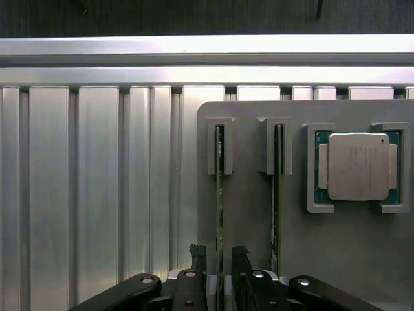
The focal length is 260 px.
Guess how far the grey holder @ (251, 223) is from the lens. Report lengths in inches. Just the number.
7.0
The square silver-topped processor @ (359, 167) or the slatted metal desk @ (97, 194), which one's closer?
square silver-topped processor
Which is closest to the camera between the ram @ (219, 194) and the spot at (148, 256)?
ram @ (219, 194)
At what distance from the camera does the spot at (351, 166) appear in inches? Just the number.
6.3
